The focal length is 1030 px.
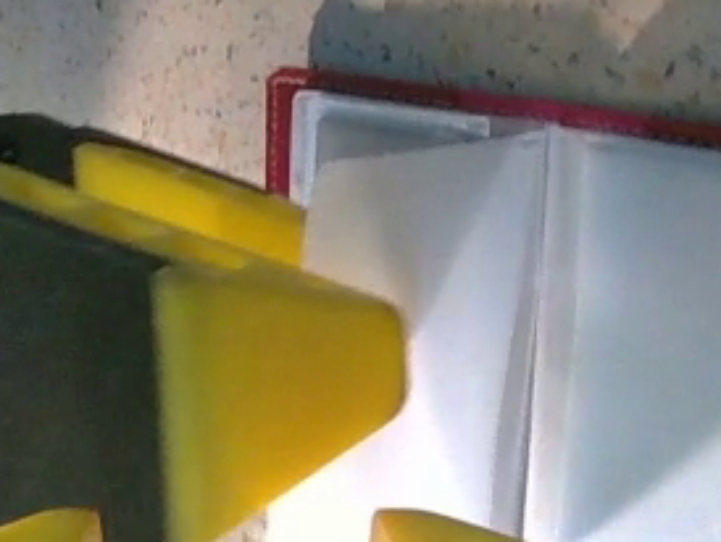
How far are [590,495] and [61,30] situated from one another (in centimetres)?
23.7

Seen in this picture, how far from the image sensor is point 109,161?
0.565 feet

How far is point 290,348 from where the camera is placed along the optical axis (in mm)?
128

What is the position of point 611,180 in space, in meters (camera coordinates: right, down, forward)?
(0.041, -0.016, 0.178)

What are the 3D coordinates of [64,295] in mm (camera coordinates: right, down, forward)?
(-34, 3, 117)

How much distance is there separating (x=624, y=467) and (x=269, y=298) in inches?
3.44

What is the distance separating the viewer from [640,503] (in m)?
0.185

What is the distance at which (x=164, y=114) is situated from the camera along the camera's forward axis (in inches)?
11.72

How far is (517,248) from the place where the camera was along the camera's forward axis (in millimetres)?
195

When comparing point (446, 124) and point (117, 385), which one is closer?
point (117, 385)

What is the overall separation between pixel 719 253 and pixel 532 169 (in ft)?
0.120

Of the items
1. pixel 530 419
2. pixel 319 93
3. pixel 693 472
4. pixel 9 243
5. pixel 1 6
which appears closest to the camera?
pixel 9 243

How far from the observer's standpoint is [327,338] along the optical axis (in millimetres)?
133

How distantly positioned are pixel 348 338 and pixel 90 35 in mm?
224

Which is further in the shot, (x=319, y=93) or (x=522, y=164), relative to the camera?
(x=319, y=93)

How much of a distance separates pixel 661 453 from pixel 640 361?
0.050 ft

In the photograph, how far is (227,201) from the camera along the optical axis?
0.172 meters

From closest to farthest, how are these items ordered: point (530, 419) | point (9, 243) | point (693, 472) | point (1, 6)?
point (9, 243), point (693, 472), point (530, 419), point (1, 6)

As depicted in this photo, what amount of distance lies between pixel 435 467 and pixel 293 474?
0.315 feet

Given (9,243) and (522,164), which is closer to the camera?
(9,243)

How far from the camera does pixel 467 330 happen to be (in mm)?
208

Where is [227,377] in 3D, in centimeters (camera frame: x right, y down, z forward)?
(-1.6, 1.2, 12.1)

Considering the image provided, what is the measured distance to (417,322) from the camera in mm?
218
